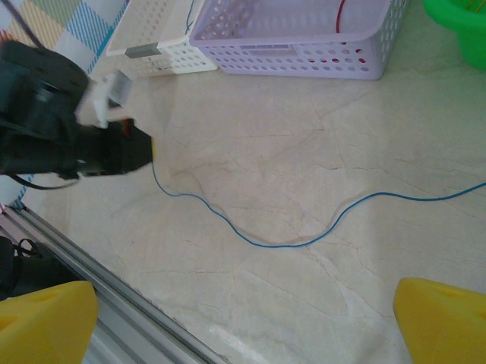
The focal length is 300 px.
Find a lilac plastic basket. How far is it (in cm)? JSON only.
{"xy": [348, 52], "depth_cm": 30.9}
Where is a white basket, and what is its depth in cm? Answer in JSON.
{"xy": [146, 20], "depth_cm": 58.3}
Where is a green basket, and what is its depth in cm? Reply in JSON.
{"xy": [458, 15], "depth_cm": 22.0}
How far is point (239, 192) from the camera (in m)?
0.380
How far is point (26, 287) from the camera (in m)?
0.444
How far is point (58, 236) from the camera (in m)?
0.545
